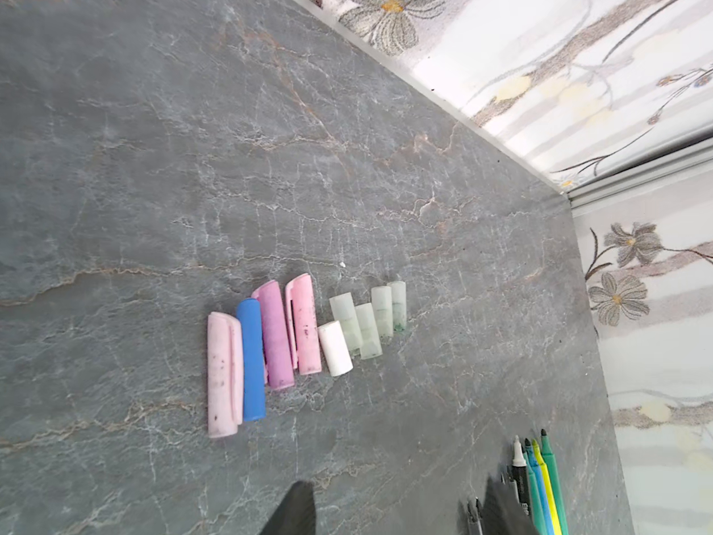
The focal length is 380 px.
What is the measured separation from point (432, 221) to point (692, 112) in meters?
0.537

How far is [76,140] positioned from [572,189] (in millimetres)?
825

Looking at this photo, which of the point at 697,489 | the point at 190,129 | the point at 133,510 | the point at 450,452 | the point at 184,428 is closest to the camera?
the point at 133,510

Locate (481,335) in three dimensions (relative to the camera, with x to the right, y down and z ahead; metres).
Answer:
(0.133, 0.066, 0.384)

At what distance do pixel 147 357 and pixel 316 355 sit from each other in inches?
3.43

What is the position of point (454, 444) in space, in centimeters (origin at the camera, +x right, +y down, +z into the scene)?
(8.6, 14.3, 31.6)

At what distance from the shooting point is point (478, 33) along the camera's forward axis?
404 millimetres

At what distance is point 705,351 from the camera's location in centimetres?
58.7

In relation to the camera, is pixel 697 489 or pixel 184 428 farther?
pixel 697 489

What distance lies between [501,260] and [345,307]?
0.270 m

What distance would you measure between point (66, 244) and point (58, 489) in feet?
0.302

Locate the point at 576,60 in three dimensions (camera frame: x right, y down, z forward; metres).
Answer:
(0.274, -0.239, 0.447)

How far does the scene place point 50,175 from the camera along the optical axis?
0.184m

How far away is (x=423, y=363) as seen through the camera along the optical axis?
0.316 meters

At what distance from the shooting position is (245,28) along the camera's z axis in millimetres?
274

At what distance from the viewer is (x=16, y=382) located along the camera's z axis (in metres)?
0.161

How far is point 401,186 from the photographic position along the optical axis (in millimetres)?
350

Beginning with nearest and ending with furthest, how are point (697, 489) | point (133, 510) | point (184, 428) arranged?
point (133, 510)
point (184, 428)
point (697, 489)

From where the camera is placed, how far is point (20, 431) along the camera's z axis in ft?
0.517

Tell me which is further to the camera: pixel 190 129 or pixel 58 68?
pixel 190 129

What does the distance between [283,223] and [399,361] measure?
13.2cm

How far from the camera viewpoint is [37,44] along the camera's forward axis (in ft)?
0.635

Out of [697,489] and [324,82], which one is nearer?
[324,82]
